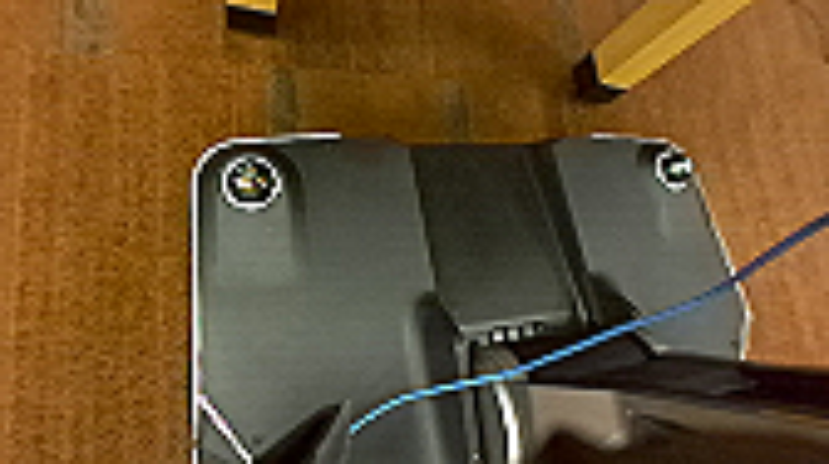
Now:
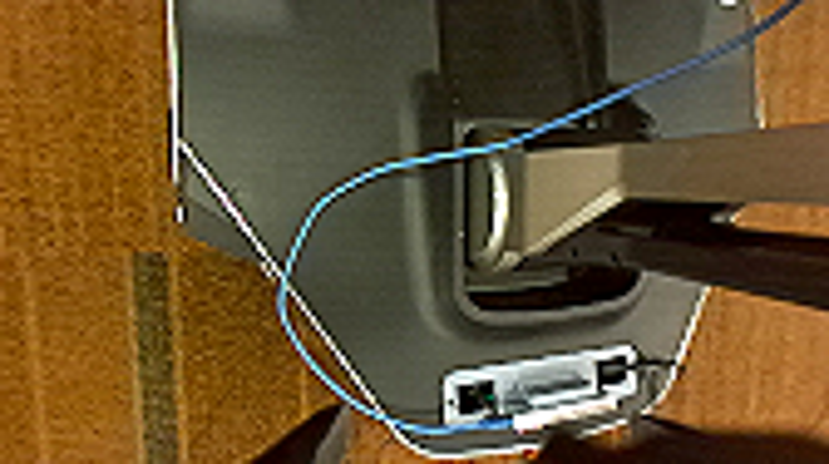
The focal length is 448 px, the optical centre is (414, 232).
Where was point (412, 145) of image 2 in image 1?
[418, 364]
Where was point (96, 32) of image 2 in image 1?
[121, 266]
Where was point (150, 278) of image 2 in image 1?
out of view
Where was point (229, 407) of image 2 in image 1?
out of view
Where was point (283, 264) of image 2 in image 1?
out of view
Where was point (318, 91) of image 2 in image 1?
[328, 327]
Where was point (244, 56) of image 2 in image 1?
[260, 306]
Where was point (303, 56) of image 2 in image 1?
[313, 298]
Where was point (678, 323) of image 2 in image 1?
out of view
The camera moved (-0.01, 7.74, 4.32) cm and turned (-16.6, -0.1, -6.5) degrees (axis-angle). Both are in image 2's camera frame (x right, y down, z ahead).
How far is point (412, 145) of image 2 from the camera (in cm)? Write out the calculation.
Match in image 1: (418, 364)
Lens distortion: small
Without the rotation = (418, 364) rotated by (16.6, 0.1, 6.5) degrees = (411, 231)
Disparity in y = 231 - 145 = 86 px
Pixels from centre = 231 - 232 = -1 px
Depth = (focal length * move down - pixels from centre * move ahead) / disparity = (448 * 7.74 - (-1) * 4.32) / 86 = (3467.52 - (-4.32)) / 86 = 3471.84 / 86 = 40.4 cm
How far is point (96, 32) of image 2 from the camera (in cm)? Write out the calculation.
Match in image 1: (121, 266)
Lens distortion: small
Without the rotation = (121, 266) rotated by (16.6, 0.1, 6.5) degrees = (118, 100)
Disparity in y = 100 - 32 = 68 px
Pixels from centre = 100 - 232 = -132 px
Depth = (focal length * move down - pixels from centre * move ahead) / disparity = (448 * 7.74 - (-132) * 4.32) / 68 = (3467.52 - (-570.24)) / 68 = 4037.76 / 68 = 59.4 cm
